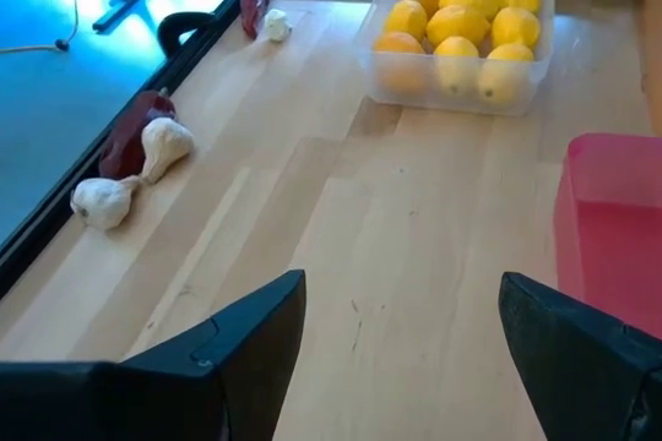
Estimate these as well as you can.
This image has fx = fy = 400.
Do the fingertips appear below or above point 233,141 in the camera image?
below
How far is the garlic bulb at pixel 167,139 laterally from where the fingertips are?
20.6 cm left
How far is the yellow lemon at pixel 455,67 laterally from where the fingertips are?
7.3 cm right
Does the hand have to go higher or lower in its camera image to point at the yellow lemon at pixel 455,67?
up
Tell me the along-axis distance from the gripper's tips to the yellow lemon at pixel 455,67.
approx. 30.2 cm
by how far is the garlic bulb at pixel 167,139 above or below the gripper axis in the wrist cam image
0.2 cm up
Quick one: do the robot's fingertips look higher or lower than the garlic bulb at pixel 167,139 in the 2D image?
lower
